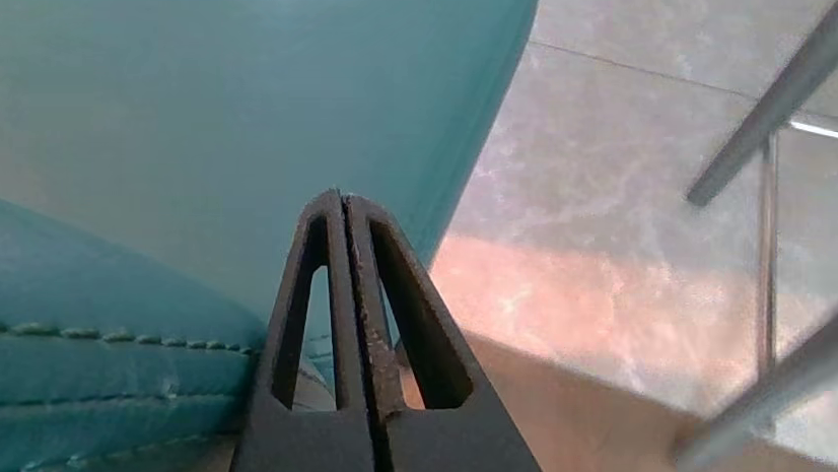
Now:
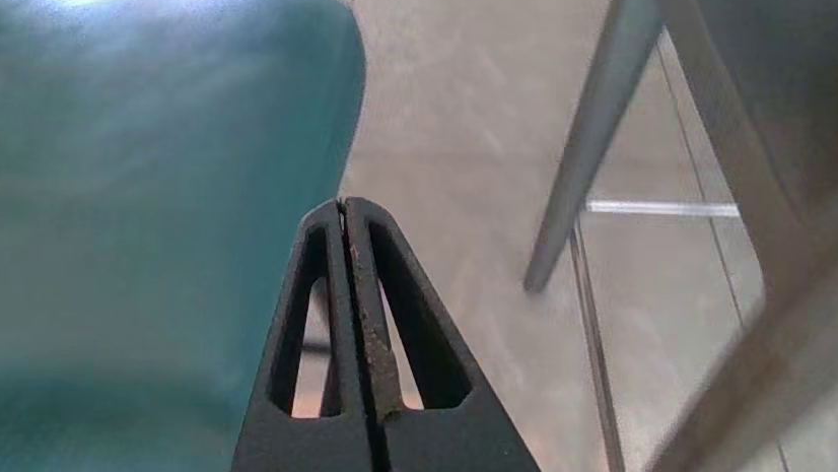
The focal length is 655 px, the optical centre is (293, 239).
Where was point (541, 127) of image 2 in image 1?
[737, 62]
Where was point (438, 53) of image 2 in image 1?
out of view
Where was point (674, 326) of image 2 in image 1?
[832, 268]
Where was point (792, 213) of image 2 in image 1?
out of view
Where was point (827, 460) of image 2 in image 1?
out of view
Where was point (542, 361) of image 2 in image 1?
[691, 265]
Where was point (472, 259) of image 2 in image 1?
[640, 162]
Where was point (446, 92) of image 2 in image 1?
[645, 10]
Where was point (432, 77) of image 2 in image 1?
out of view
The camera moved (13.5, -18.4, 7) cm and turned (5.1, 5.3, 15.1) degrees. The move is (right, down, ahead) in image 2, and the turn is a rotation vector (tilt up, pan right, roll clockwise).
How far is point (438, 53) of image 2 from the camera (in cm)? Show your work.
In image 1: out of view, so can't triangulate
Depth ≈ 132.7 cm
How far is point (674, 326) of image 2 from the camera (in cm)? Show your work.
In image 1: (832, 268)
Lens distortion: small
Without the rotation = (832, 268) rotated by (-5.1, -5.3, -15.1) degrees = (734, 197)
Disparity in y = 197 - 326 = -129 px
Pixels from centre = 197 - 239 = -42 px
Depth = (focal length · move down - pixels from centre · move ahead) / disparity = (655 · (-18.4) - (-42) · 7) / (-129) = (-12052 - (-294)) / (-129) = -11758 / (-129) = 91.1 cm
